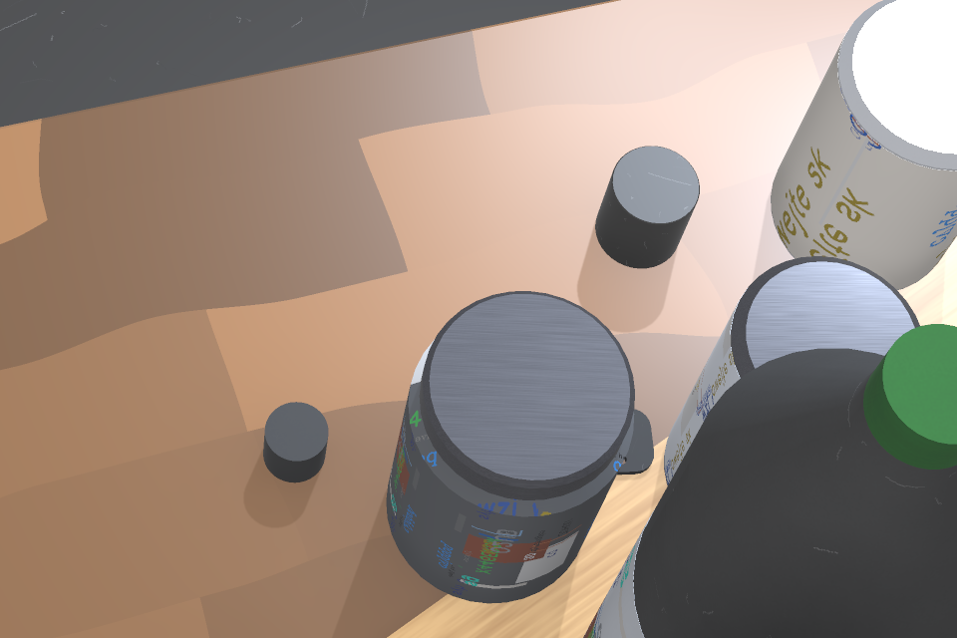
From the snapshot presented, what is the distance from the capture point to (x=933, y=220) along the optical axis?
2.615 ft

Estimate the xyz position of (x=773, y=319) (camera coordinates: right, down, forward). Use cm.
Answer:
(9.7, 0.0, 70.9)

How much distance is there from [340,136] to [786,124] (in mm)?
184

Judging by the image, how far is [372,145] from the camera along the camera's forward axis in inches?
33.92

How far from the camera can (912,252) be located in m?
0.821

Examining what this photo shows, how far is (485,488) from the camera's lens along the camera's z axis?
687 mm

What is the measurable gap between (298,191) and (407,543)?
16.0 centimetres

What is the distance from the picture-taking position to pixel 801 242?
2.765 feet

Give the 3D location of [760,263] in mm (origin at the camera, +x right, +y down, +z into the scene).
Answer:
(112, -22, 859)

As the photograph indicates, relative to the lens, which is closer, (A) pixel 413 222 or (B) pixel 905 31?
(B) pixel 905 31

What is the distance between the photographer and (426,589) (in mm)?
786

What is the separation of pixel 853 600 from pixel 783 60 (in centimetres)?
41.1

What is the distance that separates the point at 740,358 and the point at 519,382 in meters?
0.073

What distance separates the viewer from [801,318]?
0.710 m

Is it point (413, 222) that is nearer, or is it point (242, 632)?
point (242, 632)

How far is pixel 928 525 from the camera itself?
0.518 metres
